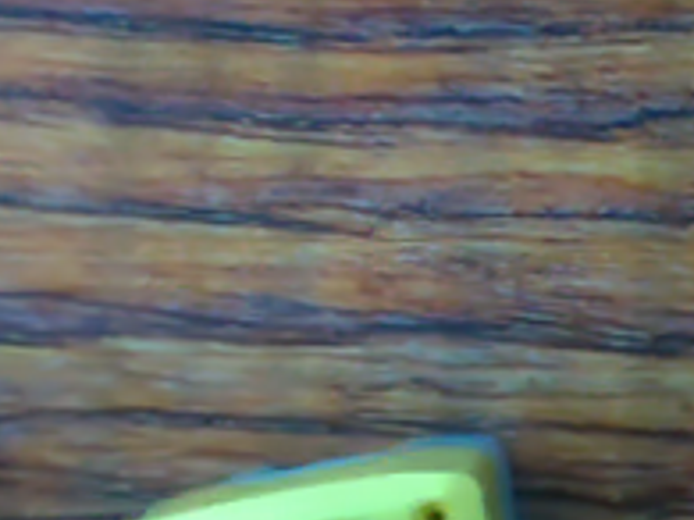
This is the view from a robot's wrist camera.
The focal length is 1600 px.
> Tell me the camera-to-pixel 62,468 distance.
366 mm.
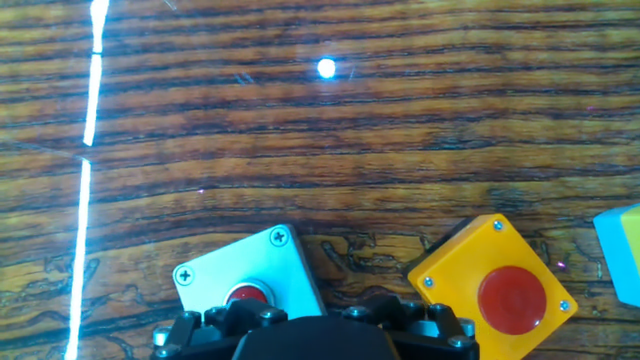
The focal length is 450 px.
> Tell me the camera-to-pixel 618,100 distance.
369 mm.
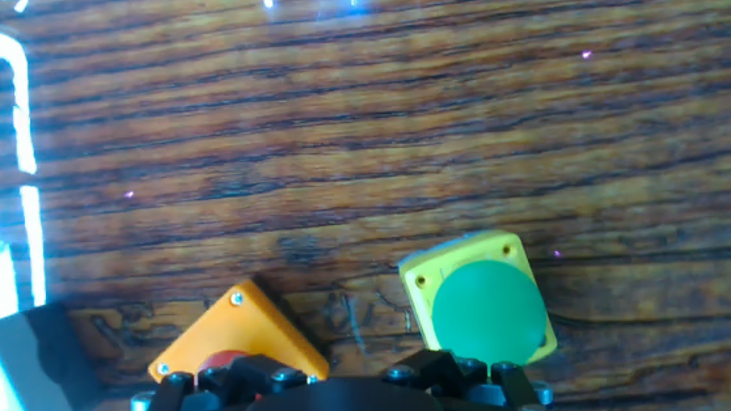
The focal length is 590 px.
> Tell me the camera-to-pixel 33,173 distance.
406 mm.
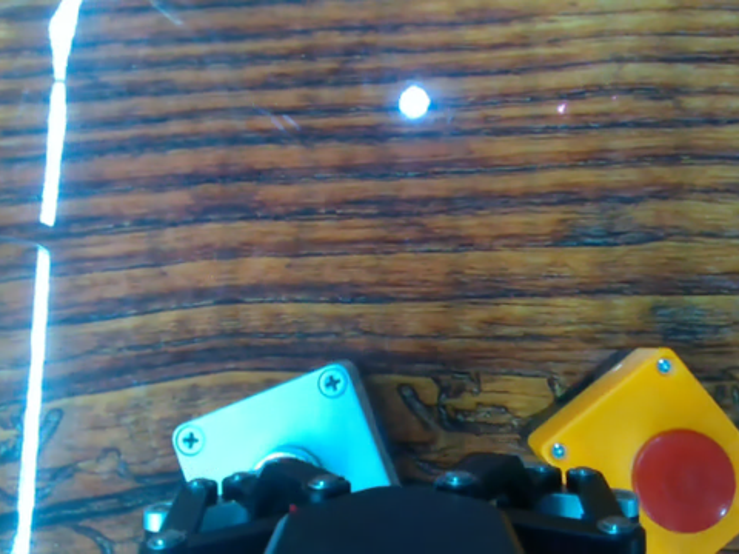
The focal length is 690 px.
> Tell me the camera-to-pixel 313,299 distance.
368 mm.
